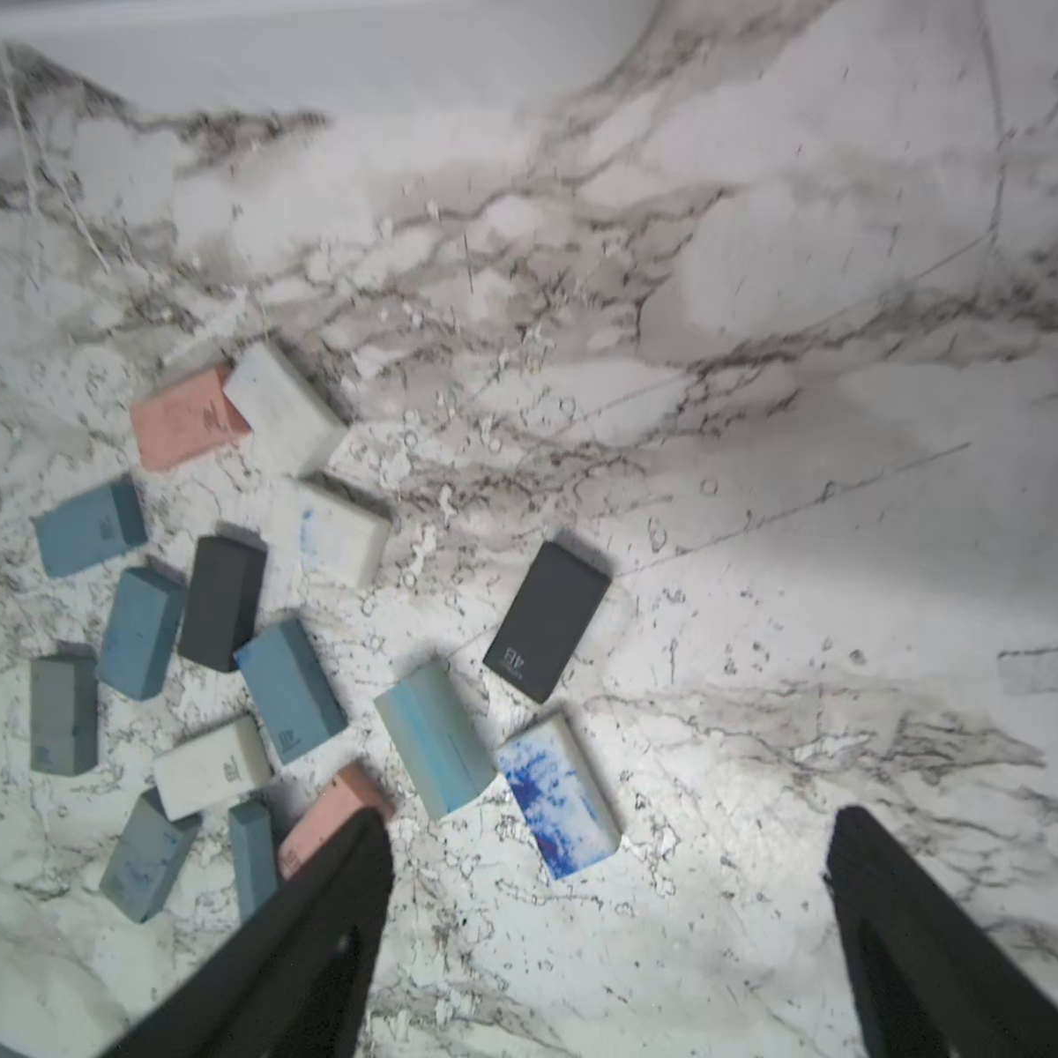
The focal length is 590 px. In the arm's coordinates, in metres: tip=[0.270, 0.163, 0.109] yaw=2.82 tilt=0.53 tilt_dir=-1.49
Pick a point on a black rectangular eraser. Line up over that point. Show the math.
Black rectangular eraser: at (562, 589)
Going straight down, the gripper lands at: (688, 686)
Gap right in the image: about -0.041 m
Gap up in the image: about 0.028 m
Image right, in the arm's axes = (cos(yaw), sin(yaw)) = (cos(2.82), sin(2.82)) = (-0.949, 0.316)
Image up, in the arm's axes = (-sin(yaw), cos(yaw)) = (-0.316, -0.949)
Move = gap right * image right + gap up * image up = -0.041 * (-0.949, 0.316) + 0.028 * (-0.316, -0.949) = (0.030, -0.040) m
Target = tip + move = (0.270, 0.163) + (0.030, -0.040) = (0.300, 0.123) m
Distance to move = sqrt(0.030^2 + (-0.040)^2) = 0.050 m
Lined up before moving (within 0.02 m)? 0.050 >= 0.02, so no
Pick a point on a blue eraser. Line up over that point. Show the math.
Blue eraser: at (93, 526)
Going straight down, the gripper lands at: (688, 686)
Gap right in the image: about -0.240 m
Gap up in the image: about 0.046 m
Image right, in the arm's axes = (cos(yaw), sin(yaw)) = (cos(2.82), sin(2.82)) = (-0.949, 0.316)
Image up, in the arm's axes = (-sin(yaw), cos(yaw)) = (-0.316, -0.949)
Move = gap right * image right + gap up * image up = -0.240 * (-0.949, 0.316) + 0.046 * (-0.316, -0.949) = (0.213, -0.119) m
Target = tip + move = (0.270, 0.163) + (0.213, -0.119) = (0.483, 0.044) m
Distance to move = sqrt(0.213^2 + (-0.119)^2) = 0.244 m
Lined up before moving (within 0.02 m)? 0.244 >= 0.02, so no
